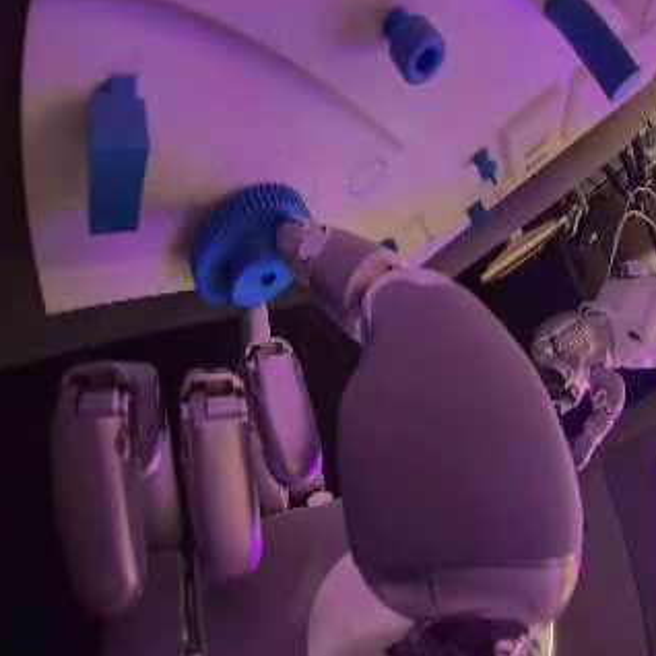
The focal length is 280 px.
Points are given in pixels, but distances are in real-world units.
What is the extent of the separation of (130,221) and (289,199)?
7.1 centimetres

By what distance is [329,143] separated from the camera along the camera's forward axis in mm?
106

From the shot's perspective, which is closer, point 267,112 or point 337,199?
point 267,112

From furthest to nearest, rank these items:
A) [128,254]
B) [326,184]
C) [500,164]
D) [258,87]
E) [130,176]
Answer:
[500,164] → [326,184] → [128,254] → [258,87] → [130,176]

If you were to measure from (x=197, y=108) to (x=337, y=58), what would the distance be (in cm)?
4.1

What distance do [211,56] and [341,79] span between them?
0.038 metres

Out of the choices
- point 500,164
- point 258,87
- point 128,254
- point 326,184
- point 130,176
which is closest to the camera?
point 130,176

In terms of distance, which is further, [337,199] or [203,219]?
[337,199]

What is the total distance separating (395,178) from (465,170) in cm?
7.4

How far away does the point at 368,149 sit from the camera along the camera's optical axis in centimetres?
12.0

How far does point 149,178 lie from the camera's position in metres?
0.075

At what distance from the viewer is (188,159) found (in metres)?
0.079

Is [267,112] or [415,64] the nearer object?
[415,64]

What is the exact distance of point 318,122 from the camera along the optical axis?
9.3cm

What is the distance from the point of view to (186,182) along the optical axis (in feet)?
0.283

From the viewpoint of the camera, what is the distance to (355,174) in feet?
0.436

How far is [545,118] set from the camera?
140 millimetres

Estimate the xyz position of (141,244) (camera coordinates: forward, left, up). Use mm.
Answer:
(97, 76, 28)

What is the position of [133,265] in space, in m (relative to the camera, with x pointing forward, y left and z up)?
(0.104, 0.086, 0.023)

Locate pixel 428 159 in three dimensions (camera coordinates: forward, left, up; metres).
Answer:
(0.149, -0.059, 0.081)

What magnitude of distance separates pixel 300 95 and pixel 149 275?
93 millimetres

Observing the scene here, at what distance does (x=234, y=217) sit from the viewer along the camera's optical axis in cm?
10.3

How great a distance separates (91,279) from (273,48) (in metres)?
0.103
